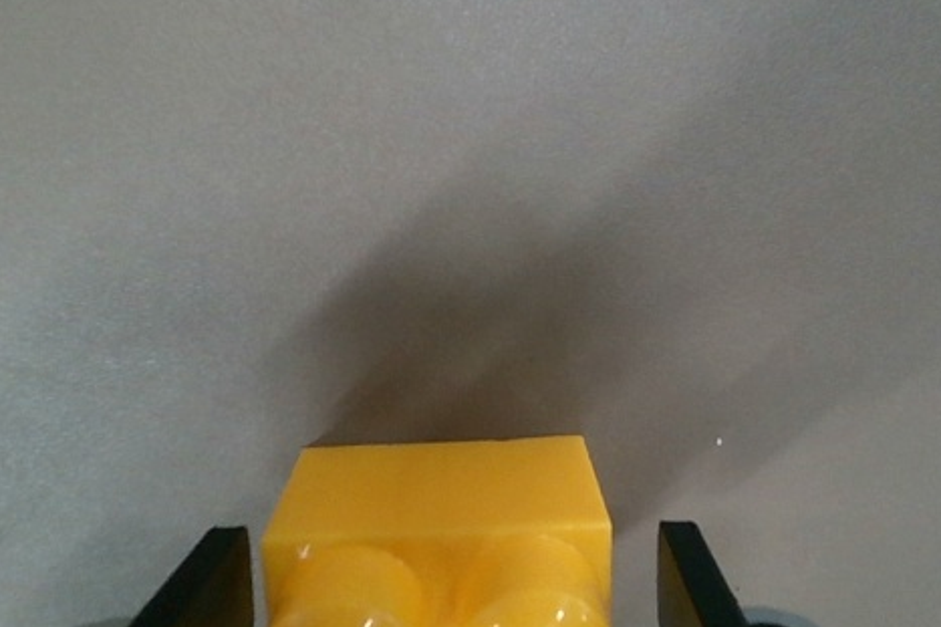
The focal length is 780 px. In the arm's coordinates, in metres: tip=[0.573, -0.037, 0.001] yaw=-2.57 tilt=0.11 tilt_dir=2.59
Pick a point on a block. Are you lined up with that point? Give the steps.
Block: at (438, 555)
Where the gripper would land: (456, 548)
Offset right in the picture ≈ -0.004 m
Offset up in the picture ≈ 0.013 m
Picture right, in the arm's axes = (cos(yaw), sin(yaw)) = (cos(-2.57), sin(-2.57)) = (-0.841, -0.541)
Picture up, in the arm's axes = (-sin(yaw), cos(yaw)) = (0.541, -0.841)
Move = offset right · picture right + offset up · picture up = -0.004 · (-0.841, -0.541) + 0.013 · (0.541, -0.841) = (0.010, -0.009) m
Goal = tip + move = (0.573, -0.037) + (0.010, -0.009) = (0.583, -0.046) m
Length of the move = √(0.010² + (-0.009)²) = 0.013 m
Lined up (within 0.02 m)? 0.013 < 0.02, so yes
